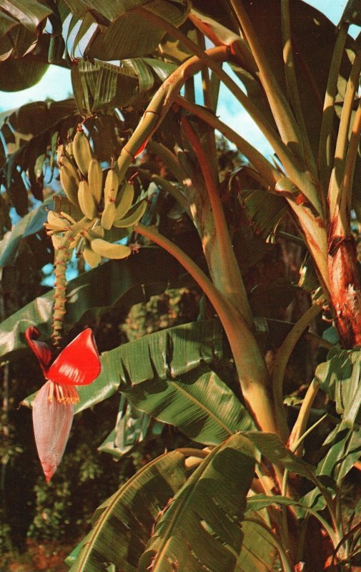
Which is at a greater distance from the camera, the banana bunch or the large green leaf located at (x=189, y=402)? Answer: large green leaf
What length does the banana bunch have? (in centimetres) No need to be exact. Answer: 30
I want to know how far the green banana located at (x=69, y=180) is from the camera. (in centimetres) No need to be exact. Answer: 227
